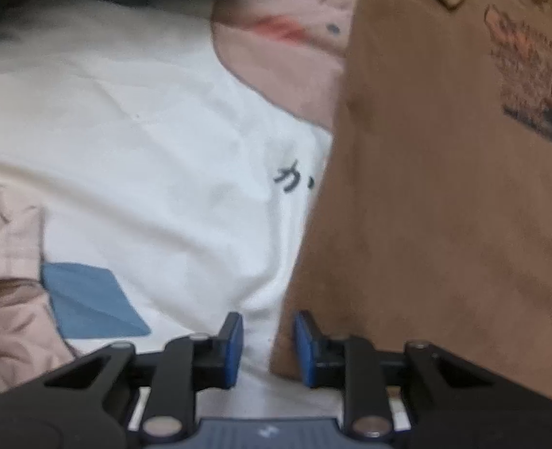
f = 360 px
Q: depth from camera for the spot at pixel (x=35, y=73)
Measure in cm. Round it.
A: I'd say 17 cm.
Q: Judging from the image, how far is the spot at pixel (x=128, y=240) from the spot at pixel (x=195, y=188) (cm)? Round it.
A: They're about 4 cm apart.
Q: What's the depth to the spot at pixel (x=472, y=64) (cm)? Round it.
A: About 27 cm.
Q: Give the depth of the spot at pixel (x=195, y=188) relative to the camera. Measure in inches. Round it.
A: Around 7 in.
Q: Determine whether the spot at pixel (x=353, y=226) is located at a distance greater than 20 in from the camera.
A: no
